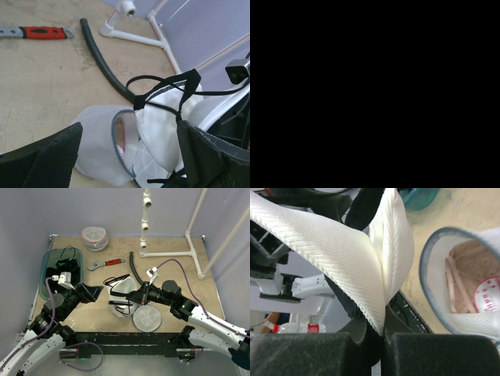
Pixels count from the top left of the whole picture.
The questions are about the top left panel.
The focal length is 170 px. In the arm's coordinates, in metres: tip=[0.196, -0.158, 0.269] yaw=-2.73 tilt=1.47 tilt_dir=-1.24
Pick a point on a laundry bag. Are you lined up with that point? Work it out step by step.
Laundry bag: at (98, 152)
Going straight down, the gripper lands at: (48, 170)
Error right in the picture ≈ 0.047 m
Error up in the picture ≈ 0.019 m
Picture right, in the arm's axes = (cos(yaw), sin(yaw)) = (cos(-2.73), sin(-2.73)) = (-0.916, -0.400)
Picture up, in the arm's axes = (-sin(yaw), cos(yaw)) = (0.400, -0.916)
Move = error right × picture right + error up × picture up = 0.047 × (-0.916, -0.400) + 0.019 × (0.400, -0.916) = (-0.035, -0.036) m
Goal = tip + move = (0.196, -0.158) + (-0.035, -0.036) = (0.161, -0.194) m
Length of the move = √((-0.035)² + (-0.036)²) = 0.050 m
Lined up (within 0.02 m)? 0.050 ≥ 0.02, so no
